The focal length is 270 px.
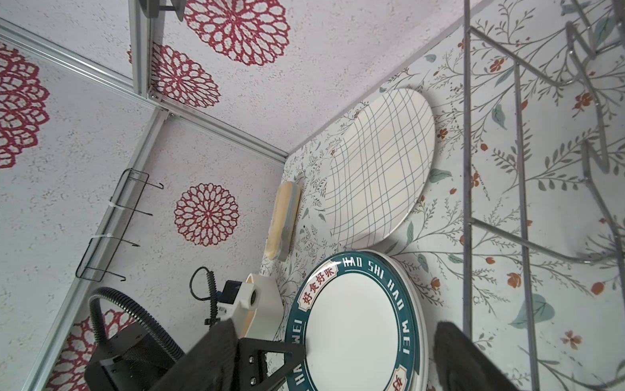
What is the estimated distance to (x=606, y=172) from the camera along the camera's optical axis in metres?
0.187

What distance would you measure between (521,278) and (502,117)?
0.163 metres

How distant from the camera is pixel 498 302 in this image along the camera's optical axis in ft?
0.758

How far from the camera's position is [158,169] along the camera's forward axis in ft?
2.502

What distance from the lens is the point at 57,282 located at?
63.4cm

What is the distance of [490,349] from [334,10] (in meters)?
0.489

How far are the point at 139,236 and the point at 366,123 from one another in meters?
0.619

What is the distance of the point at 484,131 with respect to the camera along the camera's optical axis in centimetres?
29.4

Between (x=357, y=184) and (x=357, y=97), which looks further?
(x=357, y=97)

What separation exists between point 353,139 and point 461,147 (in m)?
0.244

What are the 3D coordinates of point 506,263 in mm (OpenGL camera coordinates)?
(180, -58, -234)

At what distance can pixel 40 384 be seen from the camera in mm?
584

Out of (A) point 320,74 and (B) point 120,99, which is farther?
(B) point 120,99

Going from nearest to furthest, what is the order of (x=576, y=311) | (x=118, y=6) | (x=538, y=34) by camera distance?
1. (x=576, y=311)
2. (x=538, y=34)
3. (x=118, y=6)

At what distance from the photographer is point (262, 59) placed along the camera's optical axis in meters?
0.577

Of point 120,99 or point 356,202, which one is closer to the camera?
point 356,202

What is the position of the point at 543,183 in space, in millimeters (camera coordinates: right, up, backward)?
(212, 10, -226)

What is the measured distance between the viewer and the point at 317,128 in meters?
0.765

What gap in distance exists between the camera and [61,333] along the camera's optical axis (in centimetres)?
61.1

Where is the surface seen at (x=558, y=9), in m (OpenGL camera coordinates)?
(0.266, 0.187, -0.260)

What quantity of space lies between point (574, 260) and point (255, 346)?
0.324 metres

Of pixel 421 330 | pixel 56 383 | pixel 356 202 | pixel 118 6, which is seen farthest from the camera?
pixel 56 383

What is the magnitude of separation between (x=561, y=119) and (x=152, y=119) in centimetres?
86.5
